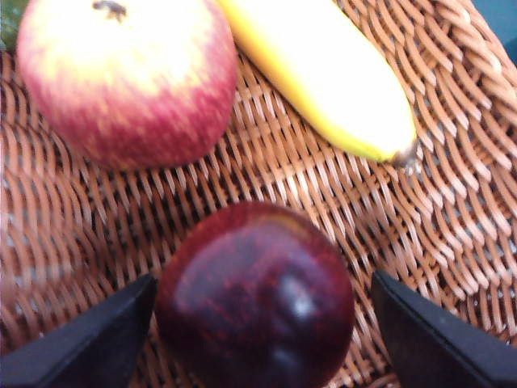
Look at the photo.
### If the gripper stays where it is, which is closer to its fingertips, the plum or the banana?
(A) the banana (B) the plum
(B) the plum

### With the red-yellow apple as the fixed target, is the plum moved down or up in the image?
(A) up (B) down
(A) up

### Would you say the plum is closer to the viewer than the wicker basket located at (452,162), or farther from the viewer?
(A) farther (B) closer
(B) closer

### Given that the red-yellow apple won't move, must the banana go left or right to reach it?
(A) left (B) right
(A) left

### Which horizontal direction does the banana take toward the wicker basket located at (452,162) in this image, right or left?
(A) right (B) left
(A) right

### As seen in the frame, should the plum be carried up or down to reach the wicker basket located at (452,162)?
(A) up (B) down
(A) up

